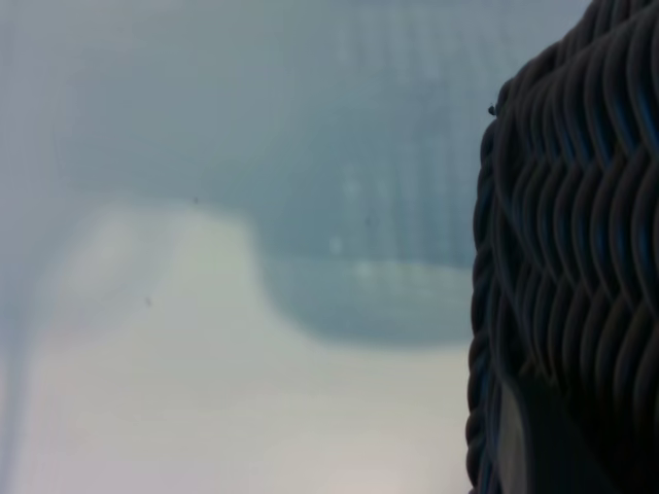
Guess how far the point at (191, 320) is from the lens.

Roughly 21.7 cm.

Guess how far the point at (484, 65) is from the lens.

Roughly 23.6 cm.

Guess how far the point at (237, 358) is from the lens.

Roughly 22.0 cm.

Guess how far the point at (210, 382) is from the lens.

Roughly 21.9 cm.

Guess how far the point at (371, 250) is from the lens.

Roughly 22.8 cm.

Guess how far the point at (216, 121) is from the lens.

Roughly 21.8 cm.

